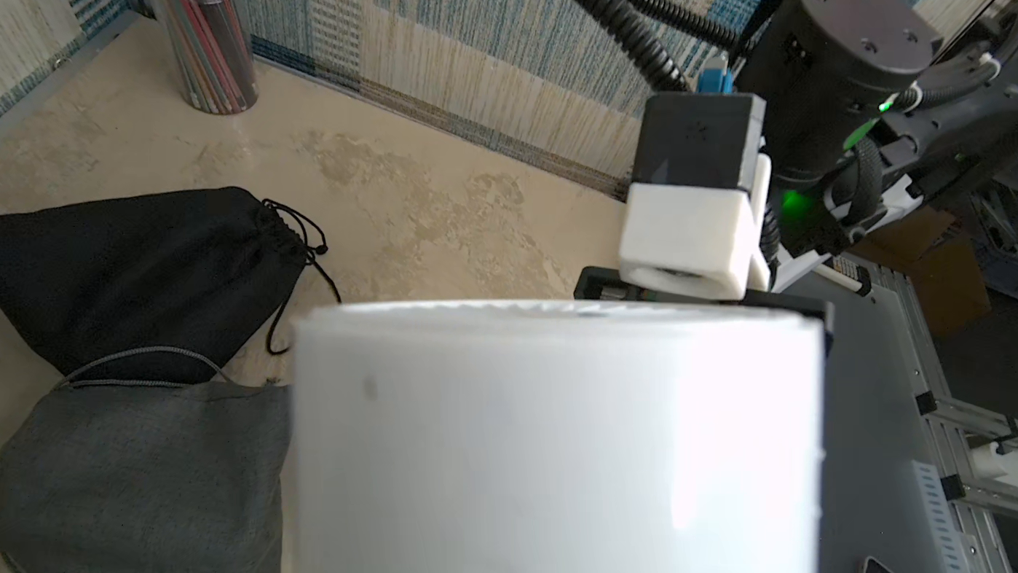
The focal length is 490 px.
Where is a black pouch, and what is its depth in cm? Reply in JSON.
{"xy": [174, 268], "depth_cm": 41.6}
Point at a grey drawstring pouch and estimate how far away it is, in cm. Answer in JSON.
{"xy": [140, 520], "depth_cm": 33.3}
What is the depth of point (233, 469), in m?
0.358
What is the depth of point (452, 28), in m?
0.646
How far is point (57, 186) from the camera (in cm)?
49.0
